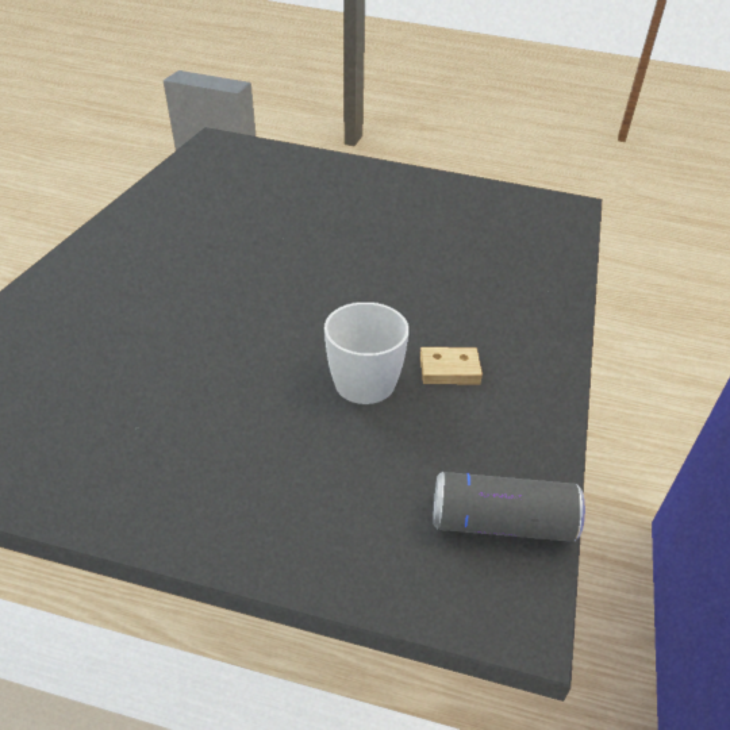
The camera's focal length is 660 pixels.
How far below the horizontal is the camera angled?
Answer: 42 degrees.
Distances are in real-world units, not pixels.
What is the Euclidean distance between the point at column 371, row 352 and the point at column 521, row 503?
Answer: 27.6 centimetres.
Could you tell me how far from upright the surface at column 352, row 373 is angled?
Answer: 5 degrees.
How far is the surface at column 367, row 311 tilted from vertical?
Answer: 3 degrees.
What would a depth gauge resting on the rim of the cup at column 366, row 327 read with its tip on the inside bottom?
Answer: 7.6 centimetres.
